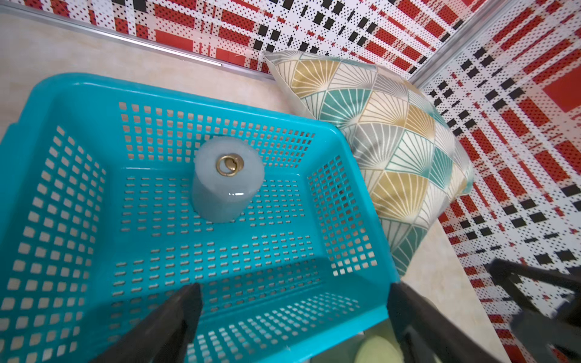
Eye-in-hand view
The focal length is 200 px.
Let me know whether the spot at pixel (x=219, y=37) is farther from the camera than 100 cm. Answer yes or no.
No
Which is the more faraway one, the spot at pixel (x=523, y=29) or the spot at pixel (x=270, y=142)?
The spot at pixel (x=523, y=29)
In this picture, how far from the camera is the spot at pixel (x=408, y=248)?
28 cm
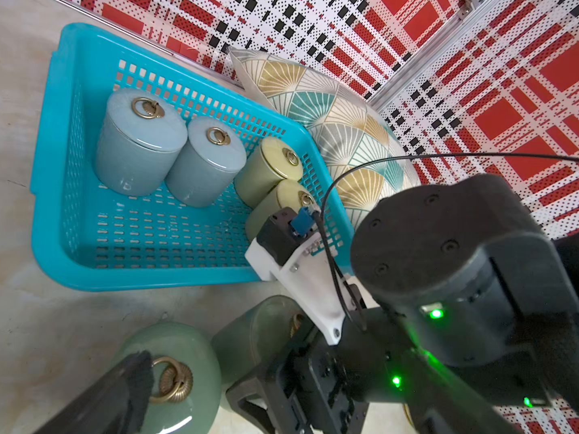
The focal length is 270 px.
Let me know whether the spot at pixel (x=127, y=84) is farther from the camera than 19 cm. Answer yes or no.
Yes
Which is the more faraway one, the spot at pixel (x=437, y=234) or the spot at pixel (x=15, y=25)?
The spot at pixel (x=15, y=25)
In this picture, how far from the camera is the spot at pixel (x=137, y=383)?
9 cm
